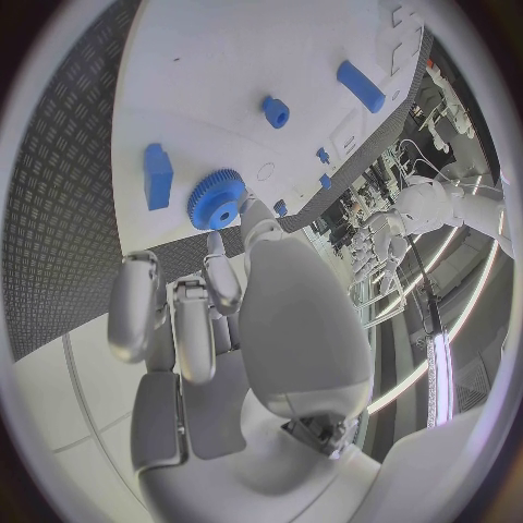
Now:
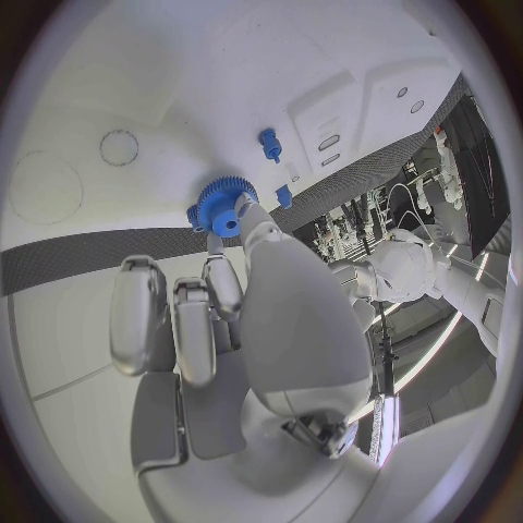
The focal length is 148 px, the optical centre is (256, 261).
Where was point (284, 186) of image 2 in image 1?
[324, 175]
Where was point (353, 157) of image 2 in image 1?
[362, 140]
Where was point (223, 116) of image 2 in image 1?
[306, 149]
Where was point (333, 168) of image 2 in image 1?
[351, 153]
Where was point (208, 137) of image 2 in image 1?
[298, 160]
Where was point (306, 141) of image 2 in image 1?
[338, 146]
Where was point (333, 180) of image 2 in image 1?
[353, 158]
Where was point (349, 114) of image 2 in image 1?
[357, 123]
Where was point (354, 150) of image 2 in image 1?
[363, 136]
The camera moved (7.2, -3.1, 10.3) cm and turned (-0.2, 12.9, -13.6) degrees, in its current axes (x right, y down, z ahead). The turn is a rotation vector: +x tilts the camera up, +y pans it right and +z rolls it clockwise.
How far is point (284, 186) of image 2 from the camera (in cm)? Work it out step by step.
Match in image 1: (324, 175)
Lens distortion: too large to triangulate
Depth ≈ 19.9 cm
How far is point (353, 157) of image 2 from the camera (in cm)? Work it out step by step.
Match in image 1: (362, 140)
Lens distortion: too large to triangulate
Depth ≈ 16.9 cm
